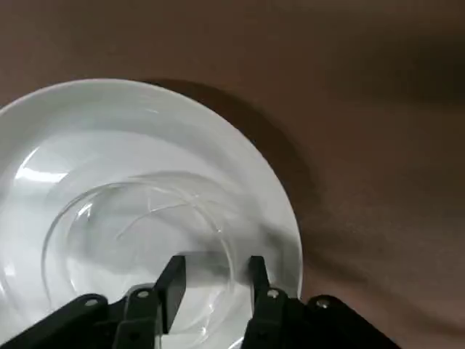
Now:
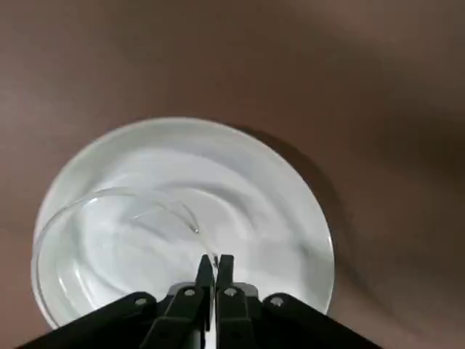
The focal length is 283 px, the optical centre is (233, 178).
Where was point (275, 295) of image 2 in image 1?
on the gripper
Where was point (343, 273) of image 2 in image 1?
[316, 229]
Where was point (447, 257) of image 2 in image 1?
[431, 181]
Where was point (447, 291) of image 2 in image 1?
[441, 221]
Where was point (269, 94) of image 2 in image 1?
[173, 41]
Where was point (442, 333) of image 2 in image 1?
[446, 270]
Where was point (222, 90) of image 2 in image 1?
[119, 50]
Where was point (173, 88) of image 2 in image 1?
[64, 62]
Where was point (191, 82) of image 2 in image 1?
[82, 50]
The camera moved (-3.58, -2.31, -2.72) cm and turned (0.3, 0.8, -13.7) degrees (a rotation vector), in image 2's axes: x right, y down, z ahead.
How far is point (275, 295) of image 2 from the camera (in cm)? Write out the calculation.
In image 1: it moves with the camera, so can't triangulate
Depth ≈ 10.8 cm
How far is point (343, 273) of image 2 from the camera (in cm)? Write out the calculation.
In image 1: (316, 229)
Lens distortion: small
Corrected for the turn = (316, 229) rotated by (-0.3, -0.8, 13.7) degrees = (297, 248)
Disparity in x = 297 - 343 = -46 px
Pixels from centre = 297 - 233 = 64 px
Depth = (focal length × move right - pixels from centre × move ahead) / disparity = (283 × (-3.58) - 64 × (-2.72)) / (-46) = (-1013.14 - (-174.08)) / (-46) = -839.06 / (-46) = 18.2 cm
